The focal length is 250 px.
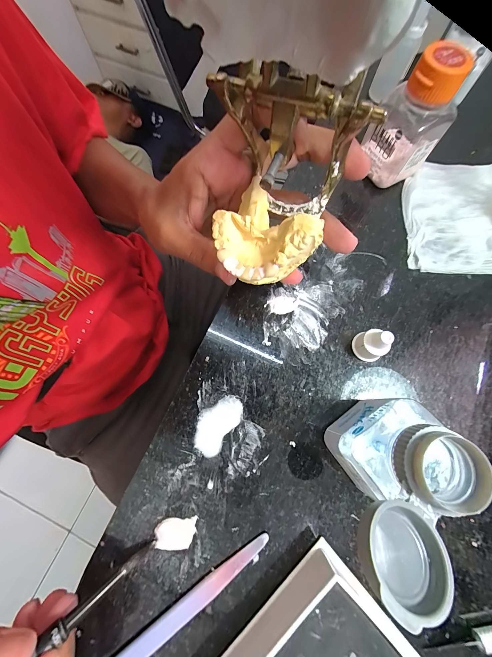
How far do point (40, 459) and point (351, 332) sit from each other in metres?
1.136

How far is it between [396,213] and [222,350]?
0.178 metres

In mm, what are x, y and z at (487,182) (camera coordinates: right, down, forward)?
(203, -123, 209)

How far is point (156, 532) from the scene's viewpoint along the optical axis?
0.455 ft

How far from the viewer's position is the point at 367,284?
7.21 inches

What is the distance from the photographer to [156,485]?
0.145 metres

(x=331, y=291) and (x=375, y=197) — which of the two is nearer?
(x=331, y=291)

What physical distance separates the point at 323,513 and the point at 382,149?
250 millimetres

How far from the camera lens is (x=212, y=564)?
0.442 ft

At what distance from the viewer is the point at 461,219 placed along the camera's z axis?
198 mm

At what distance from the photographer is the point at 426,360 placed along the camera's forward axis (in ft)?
0.548

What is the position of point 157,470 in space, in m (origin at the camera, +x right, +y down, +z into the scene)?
(-0.052, 0.084, 0.148)

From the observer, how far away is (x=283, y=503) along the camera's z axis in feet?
0.471

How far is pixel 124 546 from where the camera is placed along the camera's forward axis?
0.450 feet

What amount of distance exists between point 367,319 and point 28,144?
290 millimetres

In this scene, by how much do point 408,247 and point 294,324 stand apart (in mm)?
110

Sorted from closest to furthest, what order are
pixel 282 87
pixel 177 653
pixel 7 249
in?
pixel 282 87 < pixel 177 653 < pixel 7 249

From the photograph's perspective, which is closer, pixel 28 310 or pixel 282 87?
pixel 282 87

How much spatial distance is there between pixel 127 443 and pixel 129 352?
16.4cm

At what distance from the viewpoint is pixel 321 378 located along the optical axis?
16.4 centimetres

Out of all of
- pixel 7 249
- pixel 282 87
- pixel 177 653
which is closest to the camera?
pixel 282 87

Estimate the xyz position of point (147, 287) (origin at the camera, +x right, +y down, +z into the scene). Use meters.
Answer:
(-0.156, -0.065, 0.392)

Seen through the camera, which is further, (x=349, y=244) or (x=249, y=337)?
(x=249, y=337)
